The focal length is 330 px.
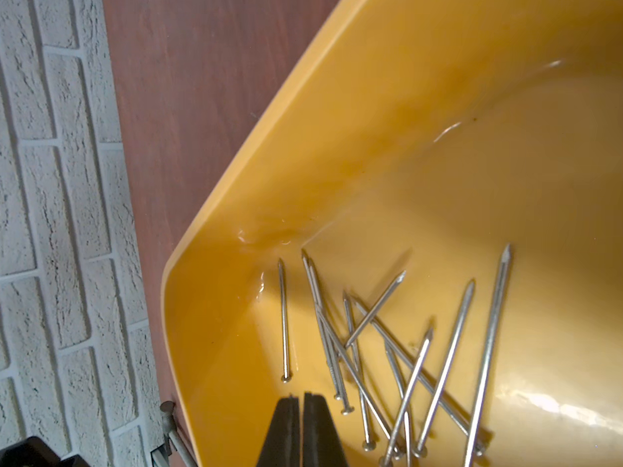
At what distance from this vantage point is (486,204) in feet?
0.38

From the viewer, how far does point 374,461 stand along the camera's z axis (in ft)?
0.57

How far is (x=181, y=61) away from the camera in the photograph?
26.6 centimetres

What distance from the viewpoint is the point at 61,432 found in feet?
1.59

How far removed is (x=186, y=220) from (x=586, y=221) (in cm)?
28.9

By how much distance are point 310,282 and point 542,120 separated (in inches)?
4.79

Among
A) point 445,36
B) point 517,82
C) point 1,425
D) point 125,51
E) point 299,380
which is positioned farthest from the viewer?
point 1,425

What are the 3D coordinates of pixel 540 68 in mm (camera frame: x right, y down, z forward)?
(66, -44, 97)

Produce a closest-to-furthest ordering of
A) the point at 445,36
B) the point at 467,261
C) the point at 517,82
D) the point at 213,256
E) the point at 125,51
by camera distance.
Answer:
the point at 445,36
the point at 517,82
the point at 467,261
the point at 213,256
the point at 125,51

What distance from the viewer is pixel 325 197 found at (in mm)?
147

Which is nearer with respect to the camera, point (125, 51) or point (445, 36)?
point (445, 36)

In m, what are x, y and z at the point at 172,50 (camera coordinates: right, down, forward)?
(-0.116, -0.143, 0.274)

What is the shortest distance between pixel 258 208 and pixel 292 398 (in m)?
0.07

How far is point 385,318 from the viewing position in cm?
15.4

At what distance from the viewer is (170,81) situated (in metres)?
0.29

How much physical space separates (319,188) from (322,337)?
0.279 feet

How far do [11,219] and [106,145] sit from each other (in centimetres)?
15.1

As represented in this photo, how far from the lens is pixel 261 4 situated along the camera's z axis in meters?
0.18

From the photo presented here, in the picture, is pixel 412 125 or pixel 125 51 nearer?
pixel 412 125

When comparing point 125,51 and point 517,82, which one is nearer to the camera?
point 517,82

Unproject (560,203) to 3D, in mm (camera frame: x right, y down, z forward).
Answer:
(73, -8, 101)

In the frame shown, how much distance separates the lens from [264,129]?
9.9 cm
